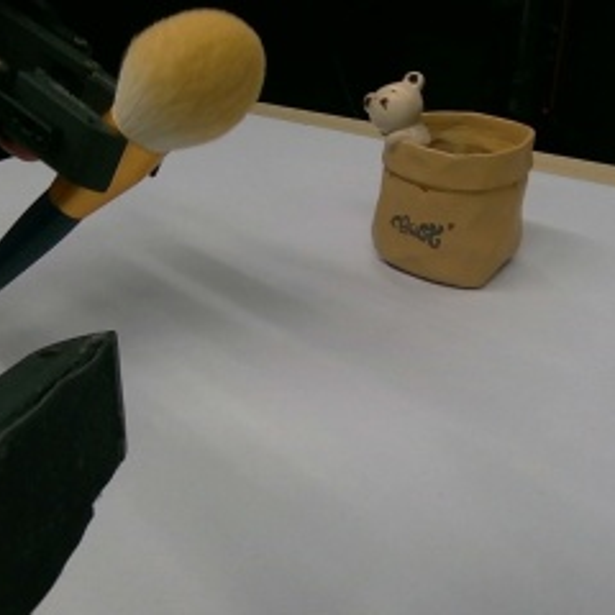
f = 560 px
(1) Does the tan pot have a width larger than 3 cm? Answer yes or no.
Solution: Yes
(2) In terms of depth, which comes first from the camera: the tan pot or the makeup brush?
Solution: The makeup brush
